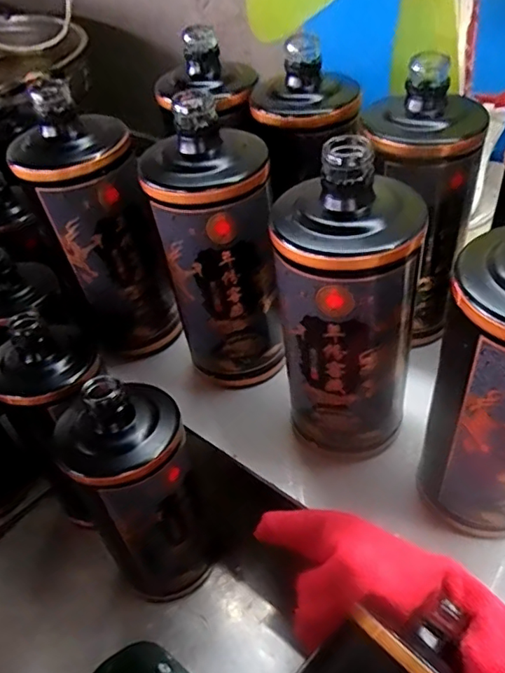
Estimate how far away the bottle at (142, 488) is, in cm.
38.5
